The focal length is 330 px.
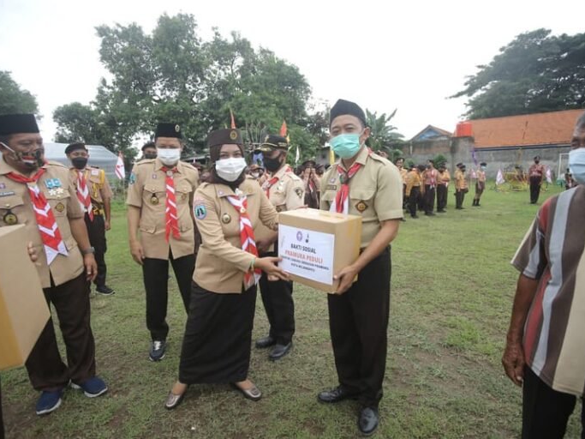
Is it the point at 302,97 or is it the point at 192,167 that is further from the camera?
the point at 302,97

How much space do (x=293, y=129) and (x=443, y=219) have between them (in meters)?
19.3

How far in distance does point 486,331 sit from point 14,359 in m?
4.11

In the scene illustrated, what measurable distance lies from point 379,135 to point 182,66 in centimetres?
1766

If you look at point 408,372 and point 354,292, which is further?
point 408,372

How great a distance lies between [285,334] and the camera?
11.4 ft

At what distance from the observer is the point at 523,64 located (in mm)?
35466

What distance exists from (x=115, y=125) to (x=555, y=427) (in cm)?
3187

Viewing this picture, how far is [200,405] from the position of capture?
2.69m

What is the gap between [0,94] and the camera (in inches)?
1132

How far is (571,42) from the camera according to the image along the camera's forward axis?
33020 mm

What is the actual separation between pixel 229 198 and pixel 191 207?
125 cm

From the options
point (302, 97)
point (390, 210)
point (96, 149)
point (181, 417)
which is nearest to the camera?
point (390, 210)

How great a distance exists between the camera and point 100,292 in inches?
206

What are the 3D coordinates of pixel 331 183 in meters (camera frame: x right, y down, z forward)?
(0.31, -0.28, 2.55)

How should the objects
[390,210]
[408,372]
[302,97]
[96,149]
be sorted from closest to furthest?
1. [390,210]
2. [408,372]
3. [96,149]
4. [302,97]

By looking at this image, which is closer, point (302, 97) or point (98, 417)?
point (98, 417)

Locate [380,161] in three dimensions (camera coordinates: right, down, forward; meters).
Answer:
(0.62, -0.40, 2.28)

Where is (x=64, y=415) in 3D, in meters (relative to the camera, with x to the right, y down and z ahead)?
(-1.82, 1.56, 2.65)

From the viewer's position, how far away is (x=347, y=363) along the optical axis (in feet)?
8.75

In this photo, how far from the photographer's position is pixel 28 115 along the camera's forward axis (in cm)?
250

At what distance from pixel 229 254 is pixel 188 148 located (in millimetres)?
27239

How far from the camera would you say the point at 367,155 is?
2.35 meters
